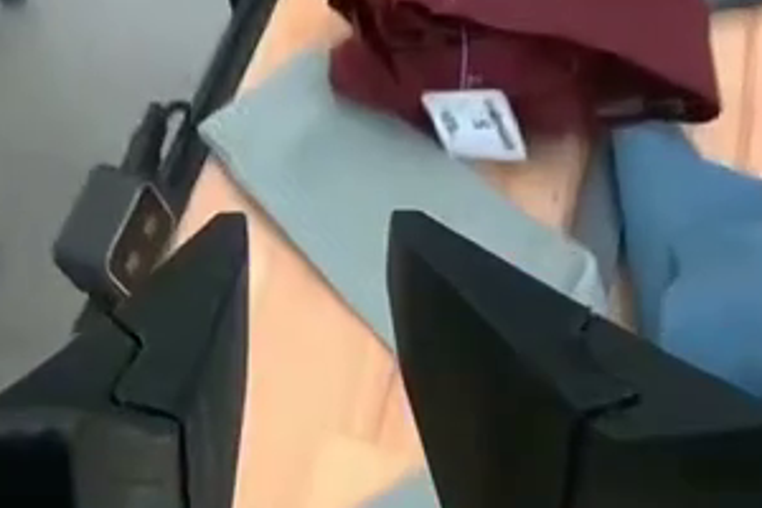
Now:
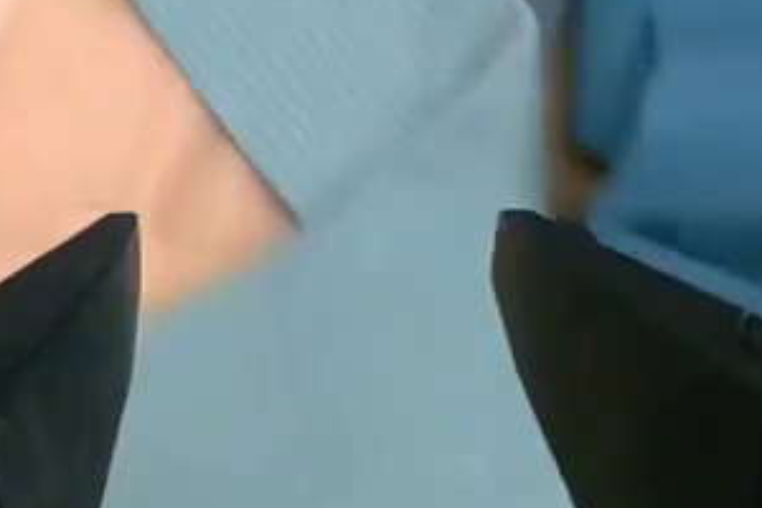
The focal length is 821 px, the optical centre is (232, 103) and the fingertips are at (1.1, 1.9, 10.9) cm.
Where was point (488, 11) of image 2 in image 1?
[564, 259]
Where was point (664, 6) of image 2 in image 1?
[678, 238]
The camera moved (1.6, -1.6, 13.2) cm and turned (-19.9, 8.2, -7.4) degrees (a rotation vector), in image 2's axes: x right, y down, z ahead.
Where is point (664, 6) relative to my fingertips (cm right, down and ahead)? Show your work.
Same point in image 1: (678, 238)
Lens distortion: small
Without the rotation = (678, 238) rotated by (19.9, -8.2, 7.4) degrees = (532, -3)
Parallax in x = 532 - 664 = -132 px
Pixels from centre = 532 - 232 = 300 px
Depth = (focal length * move right - pixels from centre * move ahead) / parallax = (821 * 1.6 - 300 * 13.2) / (-132) = (1313.6 - 3960) / (-132) = -2646.4 / (-132) = 20.0 cm
Right of the camera = (x - centre x) * depth / focal length = (664 - 232) * 20.0 / 821 = 10.5 cm
Down from the camera = (y - centre y) * depth / focal length = (6 - 103) * 20.0 / 821 = -2.4 cm
From the fingertips = (right, down, depth) - fingertips = (10.5, -2.4, 20.0) - (1.1, 1.9, 10.9) = (9.4, -4.3, 9.1) cm
Between the fingers? no
